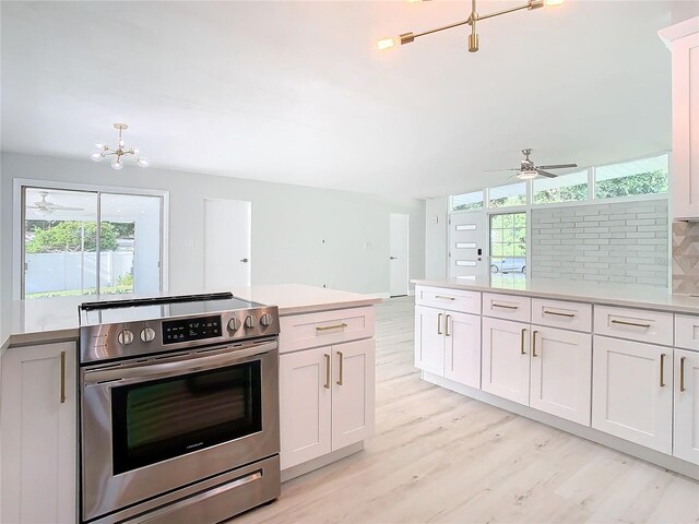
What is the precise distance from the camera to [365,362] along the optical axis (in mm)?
2039

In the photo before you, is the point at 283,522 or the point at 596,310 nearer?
the point at 283,522

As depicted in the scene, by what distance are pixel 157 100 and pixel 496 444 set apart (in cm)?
355

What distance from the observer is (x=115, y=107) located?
3.27 metres

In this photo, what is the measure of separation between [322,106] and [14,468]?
3.06 meters

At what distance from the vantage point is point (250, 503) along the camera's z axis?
1625mm

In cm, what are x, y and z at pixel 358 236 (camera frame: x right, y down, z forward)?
(20, -55, 817)

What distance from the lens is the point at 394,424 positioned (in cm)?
246

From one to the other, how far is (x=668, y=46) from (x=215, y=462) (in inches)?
122

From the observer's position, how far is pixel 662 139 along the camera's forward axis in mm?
4695

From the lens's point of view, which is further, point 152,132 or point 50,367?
point 152,132

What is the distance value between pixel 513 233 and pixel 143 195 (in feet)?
21.4

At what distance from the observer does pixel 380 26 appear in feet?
7.20

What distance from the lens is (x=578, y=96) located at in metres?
3.24

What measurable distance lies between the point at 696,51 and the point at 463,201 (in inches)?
255

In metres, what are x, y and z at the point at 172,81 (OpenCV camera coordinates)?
(-1.31, -1.34, 2.81)

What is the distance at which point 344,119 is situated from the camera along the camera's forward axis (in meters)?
3.68

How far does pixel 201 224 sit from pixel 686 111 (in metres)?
5.85

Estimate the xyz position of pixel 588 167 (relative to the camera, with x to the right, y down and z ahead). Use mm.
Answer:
(3903, -1545, 6227)

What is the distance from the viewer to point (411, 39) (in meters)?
1.75

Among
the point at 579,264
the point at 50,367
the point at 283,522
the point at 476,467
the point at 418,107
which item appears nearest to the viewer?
the point at 50,367

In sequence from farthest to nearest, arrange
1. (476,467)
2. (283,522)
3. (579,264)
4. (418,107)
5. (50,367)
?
(579,264)
(418,107)
(476,467)
(283,522)
(50,367)

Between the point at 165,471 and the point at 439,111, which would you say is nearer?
the point at 165,471
